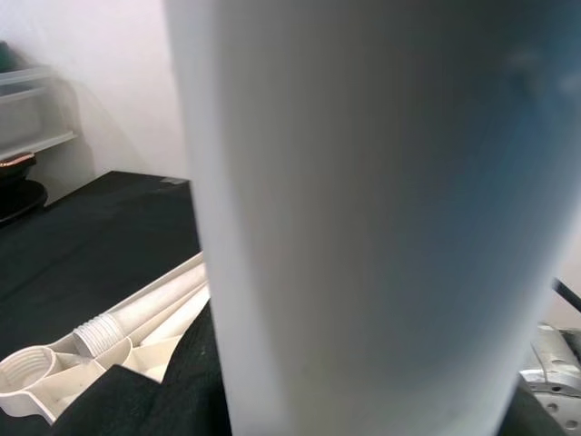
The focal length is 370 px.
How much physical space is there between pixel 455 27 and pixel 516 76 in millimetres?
11

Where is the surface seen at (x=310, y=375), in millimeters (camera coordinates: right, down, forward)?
(4, 27, 66)

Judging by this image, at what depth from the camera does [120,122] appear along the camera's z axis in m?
0.870

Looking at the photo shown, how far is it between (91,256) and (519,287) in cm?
65.2

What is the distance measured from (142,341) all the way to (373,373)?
389 mm

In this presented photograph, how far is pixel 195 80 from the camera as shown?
0.089 metres

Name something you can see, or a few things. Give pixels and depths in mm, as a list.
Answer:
- leg [363,218]: 55 mm

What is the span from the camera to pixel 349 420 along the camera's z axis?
6.8 centimetres

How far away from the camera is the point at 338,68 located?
0.051m

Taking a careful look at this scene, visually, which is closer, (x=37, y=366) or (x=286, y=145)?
(x=286, y=145)

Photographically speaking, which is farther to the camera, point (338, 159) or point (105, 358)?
point (105, 358)

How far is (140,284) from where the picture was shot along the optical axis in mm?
536

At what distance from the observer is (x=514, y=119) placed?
51mm

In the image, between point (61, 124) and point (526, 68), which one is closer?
point (526, 68)

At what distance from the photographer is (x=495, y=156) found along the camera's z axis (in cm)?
5.2

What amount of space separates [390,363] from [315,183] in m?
0.033

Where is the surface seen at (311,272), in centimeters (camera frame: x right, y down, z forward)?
(0.4, 0.9, 6.1)

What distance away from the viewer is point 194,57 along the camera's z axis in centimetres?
9.1
